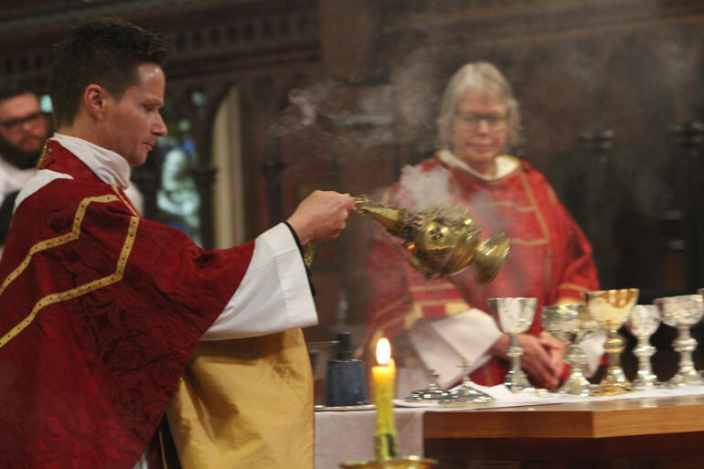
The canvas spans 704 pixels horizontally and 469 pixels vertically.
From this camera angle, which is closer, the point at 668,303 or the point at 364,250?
the point at 668,303

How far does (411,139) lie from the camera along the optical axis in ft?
31.8

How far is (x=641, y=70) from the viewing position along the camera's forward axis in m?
9.80

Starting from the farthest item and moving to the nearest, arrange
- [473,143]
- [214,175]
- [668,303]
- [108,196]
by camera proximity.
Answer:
[214,175] → [473,143] → [668,303] → [108,196]

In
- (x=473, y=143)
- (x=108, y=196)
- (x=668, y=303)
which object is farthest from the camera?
(x=473, y=143)

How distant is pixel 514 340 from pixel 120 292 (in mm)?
1344

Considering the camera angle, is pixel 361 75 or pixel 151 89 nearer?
pixel 151 89

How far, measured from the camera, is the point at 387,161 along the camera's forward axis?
32.4 ft

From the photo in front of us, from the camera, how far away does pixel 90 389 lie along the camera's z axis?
14.6 feet

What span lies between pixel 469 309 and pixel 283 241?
142 inches

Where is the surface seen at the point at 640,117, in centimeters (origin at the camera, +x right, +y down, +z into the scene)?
(133, -54, 998)

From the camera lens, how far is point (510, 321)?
5.42 m

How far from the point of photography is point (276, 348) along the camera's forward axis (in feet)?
15.8

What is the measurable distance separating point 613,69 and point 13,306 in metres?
5.63

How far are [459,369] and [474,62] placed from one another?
216 cm

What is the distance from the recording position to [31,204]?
4.67m

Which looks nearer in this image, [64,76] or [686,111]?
[64,76]

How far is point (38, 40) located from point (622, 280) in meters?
3.61

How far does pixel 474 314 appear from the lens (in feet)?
26.6

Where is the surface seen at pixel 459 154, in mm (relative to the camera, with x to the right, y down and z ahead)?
(434, -325, 8758)

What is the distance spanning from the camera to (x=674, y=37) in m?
9.80

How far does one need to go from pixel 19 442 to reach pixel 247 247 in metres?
0.64

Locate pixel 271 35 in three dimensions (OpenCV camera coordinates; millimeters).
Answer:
(-416, -1025, 11141)
